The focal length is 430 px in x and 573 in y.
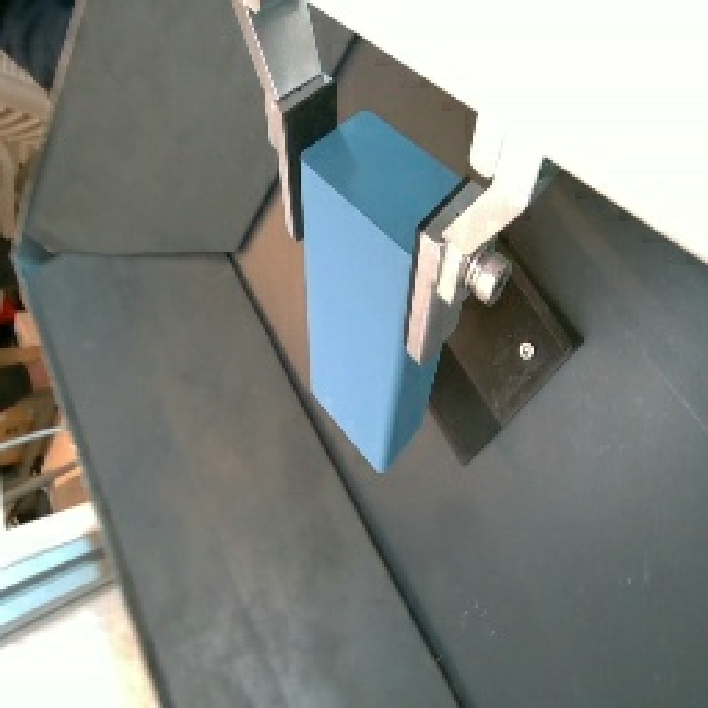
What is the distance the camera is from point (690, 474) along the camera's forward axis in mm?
281

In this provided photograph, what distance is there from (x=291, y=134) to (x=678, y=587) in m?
0.332

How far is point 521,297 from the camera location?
327mm

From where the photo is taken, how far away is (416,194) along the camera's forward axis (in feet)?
0.405

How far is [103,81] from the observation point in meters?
0.418

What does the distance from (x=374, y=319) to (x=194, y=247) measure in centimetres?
40.7

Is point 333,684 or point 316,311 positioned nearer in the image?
point 316,311

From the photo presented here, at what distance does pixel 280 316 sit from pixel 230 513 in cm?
16.0

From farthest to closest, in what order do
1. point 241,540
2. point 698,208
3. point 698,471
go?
point 241,540, point 698,471, point 698,208

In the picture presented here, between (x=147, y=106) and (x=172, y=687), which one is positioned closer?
(x=172, y=687)

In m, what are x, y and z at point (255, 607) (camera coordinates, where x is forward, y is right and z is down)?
(0.382, -0.080, 0.169)

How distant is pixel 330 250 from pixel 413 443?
0.273 meters

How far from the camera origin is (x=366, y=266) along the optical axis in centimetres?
12.9

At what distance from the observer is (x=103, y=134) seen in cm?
43.9

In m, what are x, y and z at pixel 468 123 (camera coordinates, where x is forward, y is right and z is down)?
(0.351, 0.100, -0.141)

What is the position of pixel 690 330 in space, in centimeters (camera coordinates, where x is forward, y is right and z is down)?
(27.9, 22.4, -1.1)

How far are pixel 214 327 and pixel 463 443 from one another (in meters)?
0.282

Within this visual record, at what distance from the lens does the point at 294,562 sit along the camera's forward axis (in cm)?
39.5

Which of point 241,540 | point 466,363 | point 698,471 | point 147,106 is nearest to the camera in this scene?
point 698,471

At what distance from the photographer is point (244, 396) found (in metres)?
0.445

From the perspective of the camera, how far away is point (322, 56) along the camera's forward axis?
0.404 meters

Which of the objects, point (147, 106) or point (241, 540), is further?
point (147, 106)
